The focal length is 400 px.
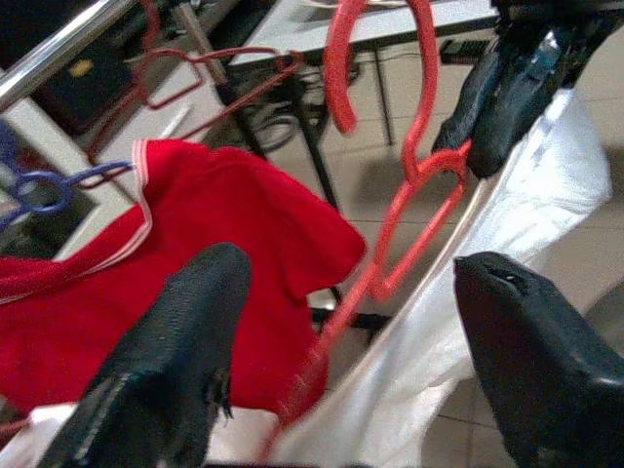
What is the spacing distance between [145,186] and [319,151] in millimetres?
527

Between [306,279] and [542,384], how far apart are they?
0.412m

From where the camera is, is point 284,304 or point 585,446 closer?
point 585,446

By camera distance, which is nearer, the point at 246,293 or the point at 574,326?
the point at 574,326

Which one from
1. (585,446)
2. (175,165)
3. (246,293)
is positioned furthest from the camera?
(175,165)

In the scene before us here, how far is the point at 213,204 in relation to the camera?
1.371 feet

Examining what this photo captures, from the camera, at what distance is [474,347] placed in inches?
3.61

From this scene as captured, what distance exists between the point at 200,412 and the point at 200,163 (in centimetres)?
33.9

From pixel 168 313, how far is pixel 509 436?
0.227ft

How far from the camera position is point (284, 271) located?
1.579 ft

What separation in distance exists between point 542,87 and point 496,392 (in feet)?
0.527

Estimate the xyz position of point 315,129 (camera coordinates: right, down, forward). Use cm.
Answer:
(0.4, -22.3, 82.1)

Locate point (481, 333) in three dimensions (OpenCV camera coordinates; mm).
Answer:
(37, 22, 87)

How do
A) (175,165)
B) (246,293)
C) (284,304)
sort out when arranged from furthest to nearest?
(284,304) → (175,165) → (246,293)

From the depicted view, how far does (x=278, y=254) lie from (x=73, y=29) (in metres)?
0.293

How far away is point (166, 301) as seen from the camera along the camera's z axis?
7.0cm

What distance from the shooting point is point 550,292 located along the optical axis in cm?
7.3

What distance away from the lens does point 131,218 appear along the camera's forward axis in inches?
14.68

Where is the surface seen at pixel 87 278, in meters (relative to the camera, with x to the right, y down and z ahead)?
(-0.226, 0.042, 0.395)

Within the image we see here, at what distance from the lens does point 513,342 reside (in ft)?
0.241

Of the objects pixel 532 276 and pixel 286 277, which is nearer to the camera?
pixel 532 276

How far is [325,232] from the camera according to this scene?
439mm

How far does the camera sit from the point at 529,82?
0.599 ft
